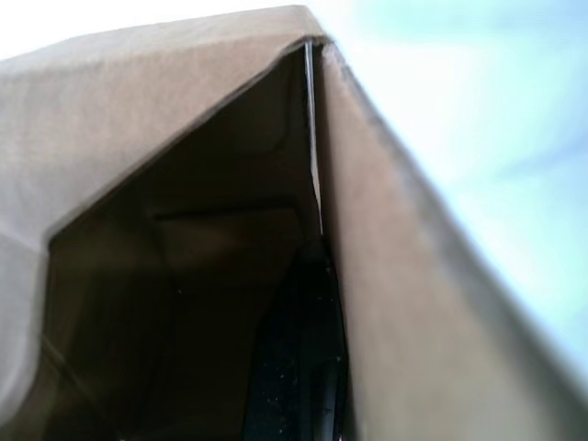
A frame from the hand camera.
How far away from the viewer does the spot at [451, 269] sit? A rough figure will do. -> 2 in
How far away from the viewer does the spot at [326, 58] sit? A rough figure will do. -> 2 in
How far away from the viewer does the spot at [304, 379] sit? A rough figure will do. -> 2 in
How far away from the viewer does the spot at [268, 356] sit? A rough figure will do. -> 2 in
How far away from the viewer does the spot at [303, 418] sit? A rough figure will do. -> 2 in
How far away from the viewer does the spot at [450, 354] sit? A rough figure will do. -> 2 in
